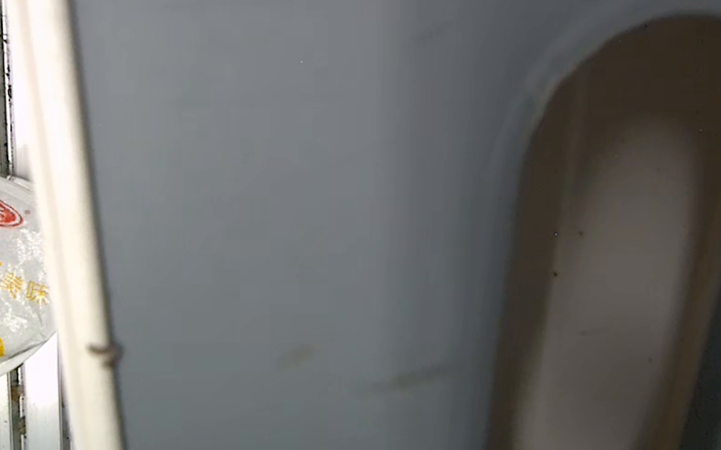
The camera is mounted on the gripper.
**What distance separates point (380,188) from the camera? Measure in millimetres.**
61 mm

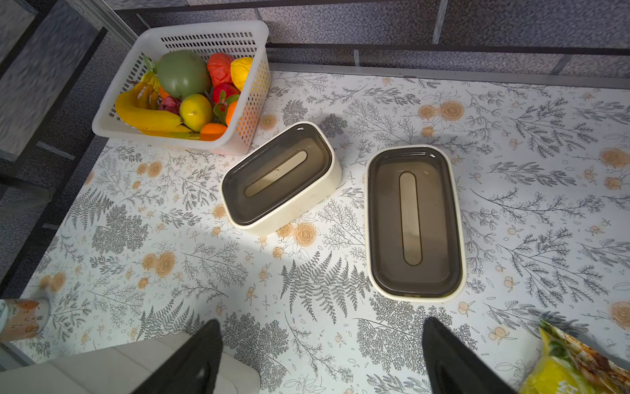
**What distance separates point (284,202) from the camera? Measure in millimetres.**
359 mm

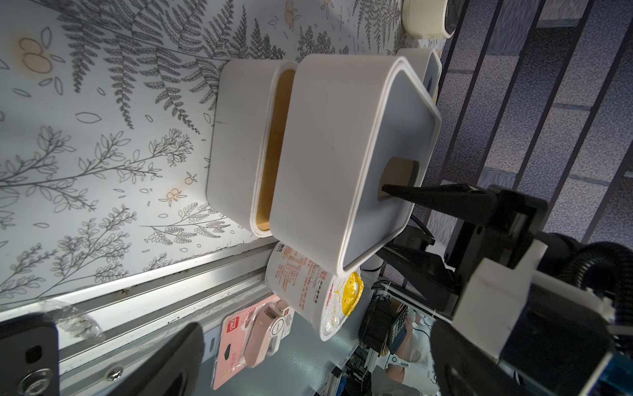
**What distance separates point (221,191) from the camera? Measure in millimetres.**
185 mm

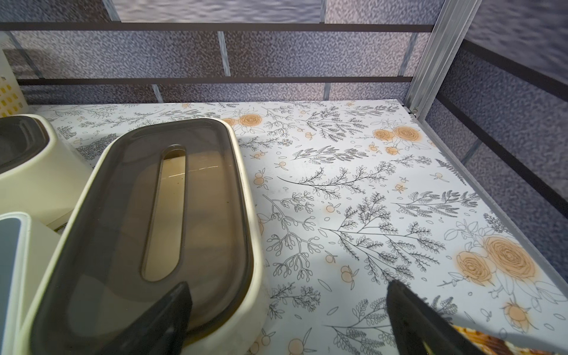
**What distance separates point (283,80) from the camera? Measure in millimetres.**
421 mm

